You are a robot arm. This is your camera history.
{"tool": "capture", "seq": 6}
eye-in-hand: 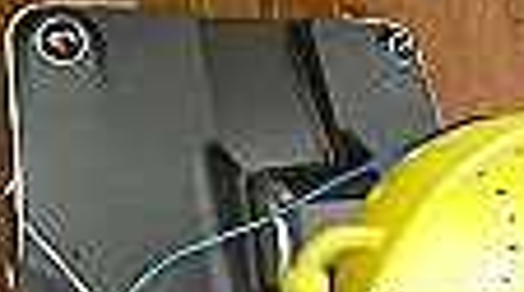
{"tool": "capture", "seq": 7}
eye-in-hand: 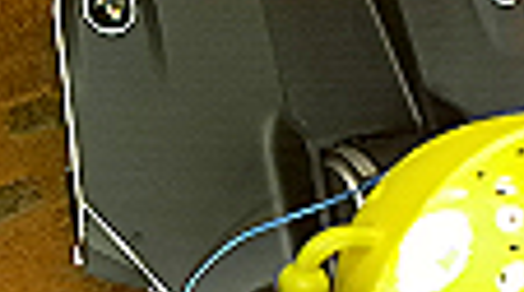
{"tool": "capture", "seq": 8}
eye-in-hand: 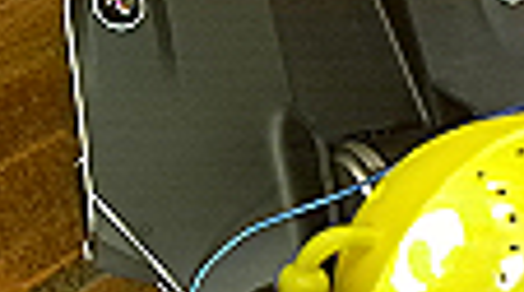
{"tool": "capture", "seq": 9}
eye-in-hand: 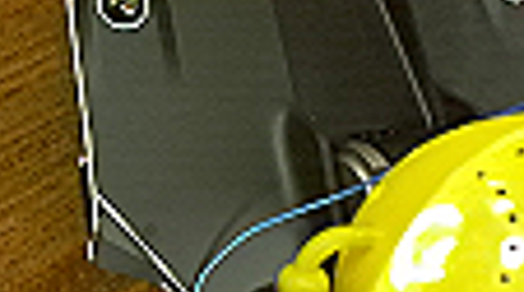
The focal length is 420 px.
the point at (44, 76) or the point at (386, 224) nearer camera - the point at (386, 224)
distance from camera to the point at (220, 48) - 44.7 centimetres
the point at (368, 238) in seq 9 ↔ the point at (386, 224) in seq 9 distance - 0.8 centimetres
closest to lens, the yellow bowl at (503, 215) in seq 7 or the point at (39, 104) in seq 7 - the yellow bowl at (503, 215) in seq 7
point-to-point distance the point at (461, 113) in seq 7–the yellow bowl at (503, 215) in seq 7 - 44.8 centimetres
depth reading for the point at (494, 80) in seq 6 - 139.7 centimetres
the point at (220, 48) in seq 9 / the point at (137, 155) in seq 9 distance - 14.5 centimetres
